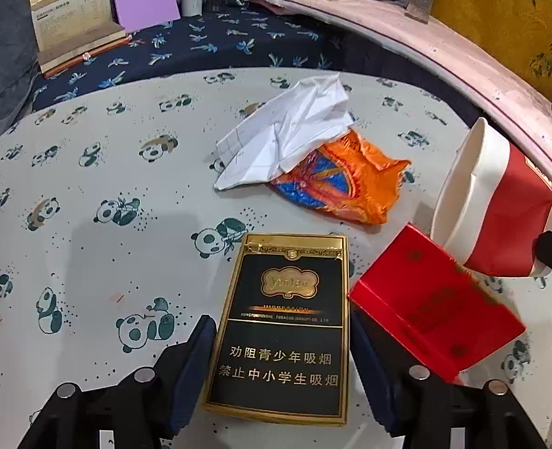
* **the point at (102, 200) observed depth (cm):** 19.0
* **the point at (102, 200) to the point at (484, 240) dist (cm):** 25.6
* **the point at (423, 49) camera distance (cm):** 40.7
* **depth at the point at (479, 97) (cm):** 35.5
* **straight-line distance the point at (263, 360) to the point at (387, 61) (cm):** 73.5
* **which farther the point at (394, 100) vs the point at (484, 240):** point at (394, 100)
